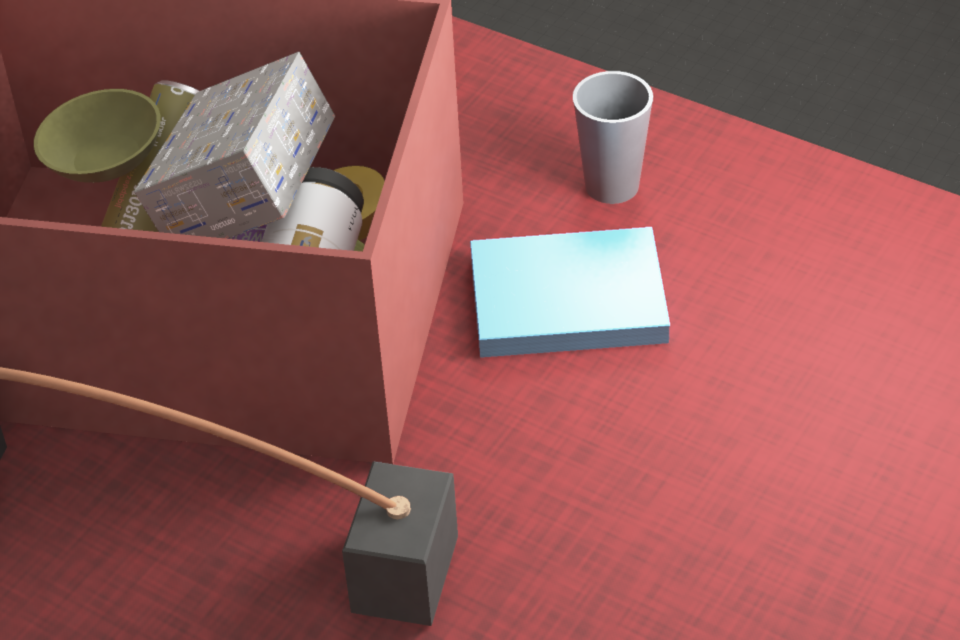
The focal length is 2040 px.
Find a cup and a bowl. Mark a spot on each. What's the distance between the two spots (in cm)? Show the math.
Cup: at (612, 133), depth ≈ 170.0 cm
Bowl: at (98, 135), depth ≈ 163.6 cm
Difference in the image plane ≈ 41.7 cm
Depth difference = 170.0 - 163.6 = 6.4 cm
Distance = √(difference in the image plane² + depth difference²) = √(41.7² + 6.4²) = 42.2 cm
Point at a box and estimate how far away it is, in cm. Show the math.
Position in the image: (568, 292)
Edges: (475, 299), (661, 285)
Size in the image = √((661 - 475)² + (299 - 285)²) = 187 px
True size ≈ 15.3 cm
Distance = focal length · true size / size in the image = 2040 · 15.3 / 187 = 166.9 cm
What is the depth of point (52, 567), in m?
1.516
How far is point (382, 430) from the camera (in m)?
1.542
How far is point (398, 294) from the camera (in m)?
1.524
